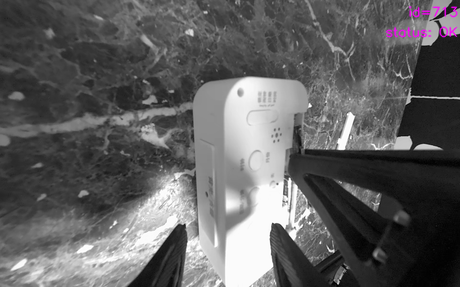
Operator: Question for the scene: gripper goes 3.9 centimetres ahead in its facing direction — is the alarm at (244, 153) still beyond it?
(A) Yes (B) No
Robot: B
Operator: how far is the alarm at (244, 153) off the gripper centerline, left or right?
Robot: 1.0 centimetres right
